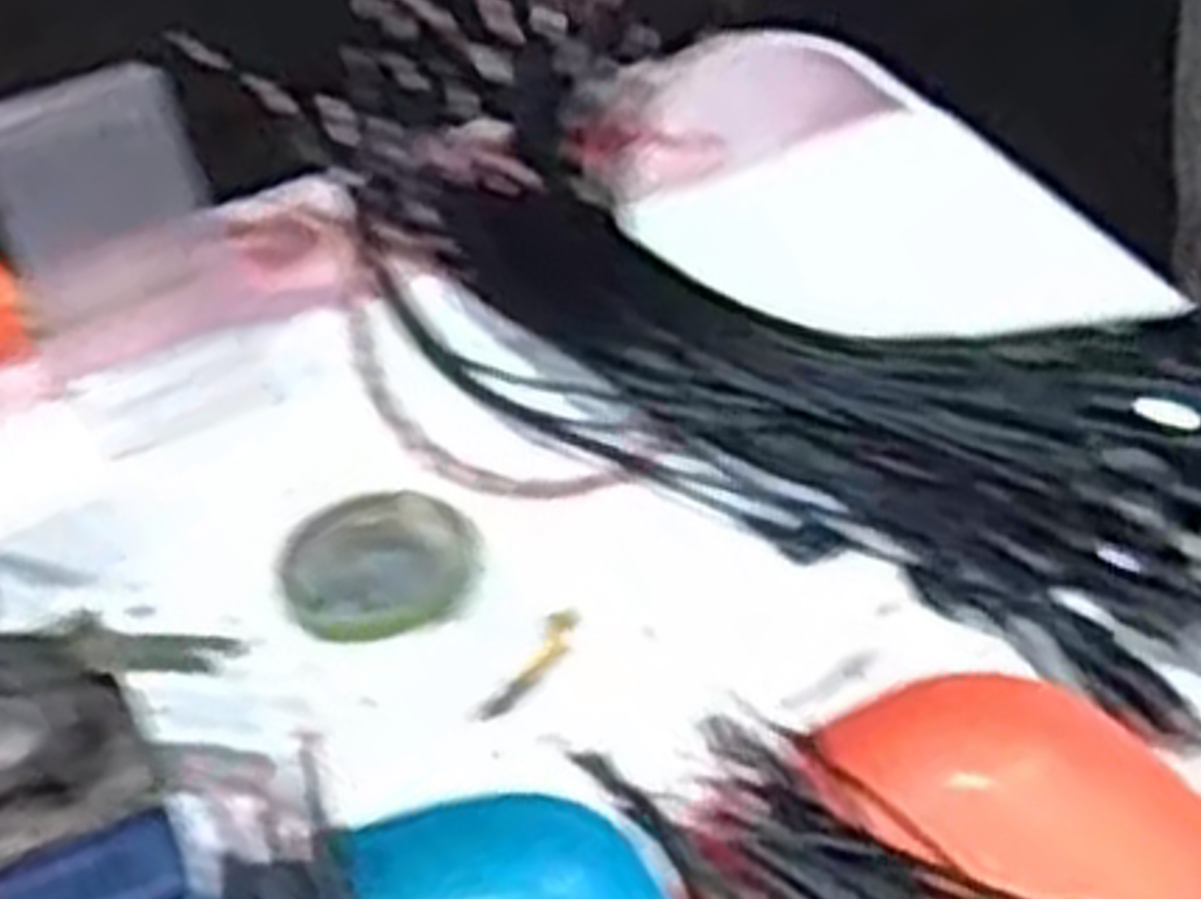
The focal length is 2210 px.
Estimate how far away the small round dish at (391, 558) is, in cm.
74.6
